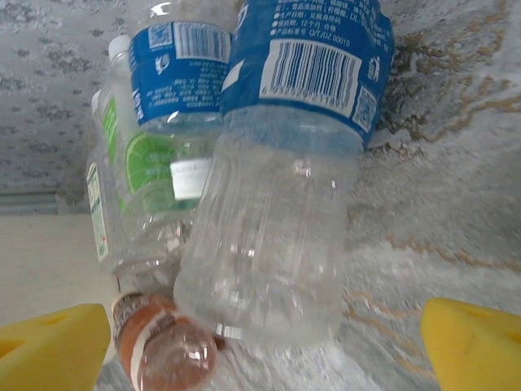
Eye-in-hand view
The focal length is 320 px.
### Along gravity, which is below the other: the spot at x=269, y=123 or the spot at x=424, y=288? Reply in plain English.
The spot at x=424, y=288 is lower.

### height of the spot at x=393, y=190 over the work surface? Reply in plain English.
Its height is 0.0 cm.

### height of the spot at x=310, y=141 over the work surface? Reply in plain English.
It's 5.3 cm up.

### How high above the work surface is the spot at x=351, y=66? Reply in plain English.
It's 4.4 cm up.

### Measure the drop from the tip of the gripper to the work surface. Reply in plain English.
I'd estimate 7.0 cm.

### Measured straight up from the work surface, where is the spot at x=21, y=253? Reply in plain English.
It's 9.5 cm up.

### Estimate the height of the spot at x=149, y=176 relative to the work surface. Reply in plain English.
Its height is 5.1 cm.

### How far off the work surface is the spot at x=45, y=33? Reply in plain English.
It's 6.0 cm up.

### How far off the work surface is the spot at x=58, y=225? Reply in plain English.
Its height is 5.2 cm.

